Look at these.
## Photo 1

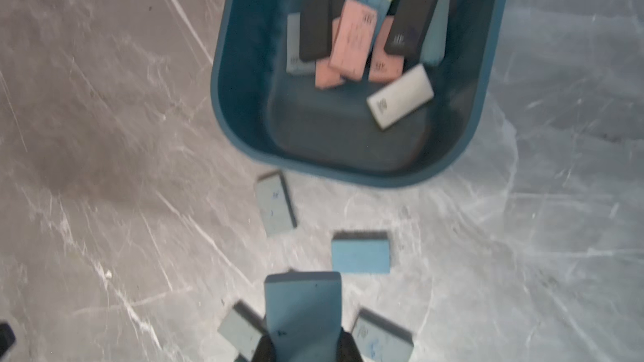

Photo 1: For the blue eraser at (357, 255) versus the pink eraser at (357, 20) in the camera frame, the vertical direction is down.
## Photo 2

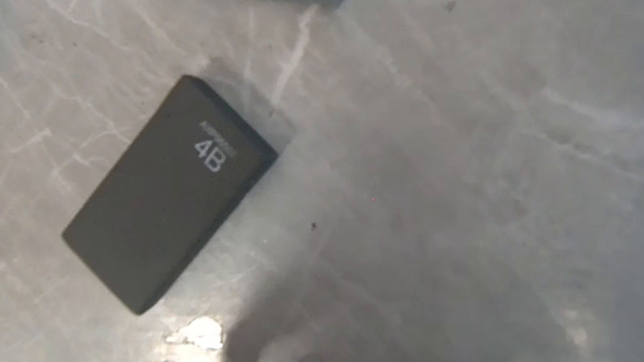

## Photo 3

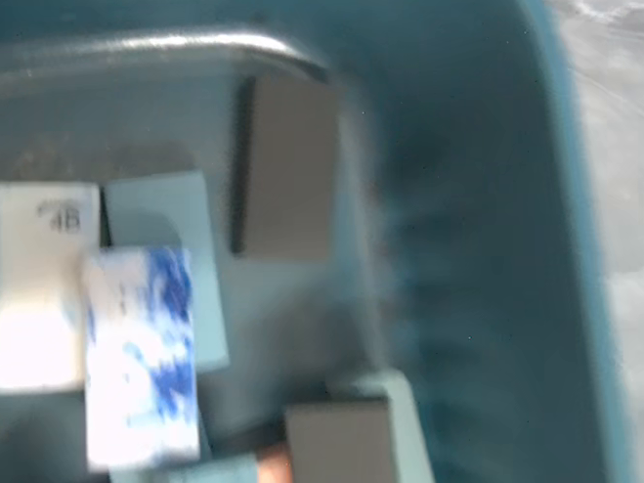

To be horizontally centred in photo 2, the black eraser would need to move right.
